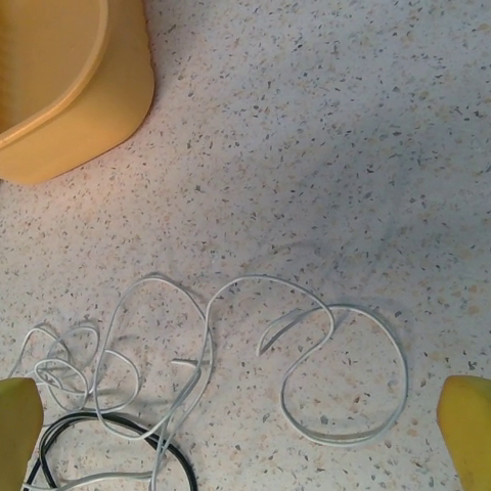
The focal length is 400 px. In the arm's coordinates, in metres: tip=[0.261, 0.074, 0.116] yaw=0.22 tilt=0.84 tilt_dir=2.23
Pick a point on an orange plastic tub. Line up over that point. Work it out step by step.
Orange plastic tub: pixel (37, 86)
Going straight down, the gripper lands at: (335, 380)
Error right in the image ~ -0.226 m
Error up in the image ~ 0.229 m
Image right, in the arm's axes = (cos(yaw), sin(yaw)) = (cos(0.22), sin(0.22)) = (0.976, 0.218)
Image up, in the arm's axes = (-sin(yaw), cos(yaw)) = (-0.218, 0.976)
Move = error right * image right + error up * image up = -0.226 * (0.976, 0.218) + 0.229 * (-0.218, 0.976) = (-0.270, 0.174) m
New position = tip + move = (0.261, 0.074) + (-0.270, 0.174) = (-0.009, 0.248) m
Distance to move = sqrt((-0.270)**2 + 0.174**2) = 0.321 m
Lined up to begin with (within 0.02 m)? 0.321 >= 0.02, so no
